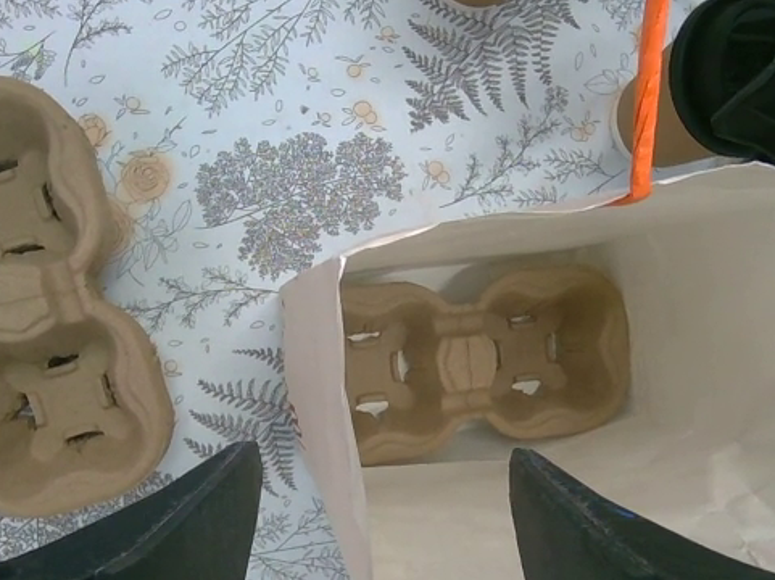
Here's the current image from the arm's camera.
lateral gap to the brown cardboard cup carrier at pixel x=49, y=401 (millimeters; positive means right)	-189
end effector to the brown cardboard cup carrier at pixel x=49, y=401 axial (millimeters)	133
